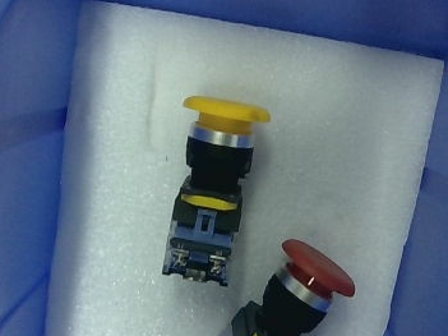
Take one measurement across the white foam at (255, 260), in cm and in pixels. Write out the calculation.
True size ≈ 17.2 cm
Edge pixels: (59, 228), (393, 284)
Size in pixels = √((393 − 59)² + (284 − 228)²) = 339 px
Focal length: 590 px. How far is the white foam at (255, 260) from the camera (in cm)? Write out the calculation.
Depth = focal length × true size / size in pixels = 590 × 17.2 / 339 = 29.9 cm
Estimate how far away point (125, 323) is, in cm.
30.8
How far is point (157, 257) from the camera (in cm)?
30.2
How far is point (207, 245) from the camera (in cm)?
26.2
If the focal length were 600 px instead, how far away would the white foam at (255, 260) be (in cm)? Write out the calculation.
Depth = focal length × true size / size in pixels = 600 × 17.2 / 339 = 30.4 cm
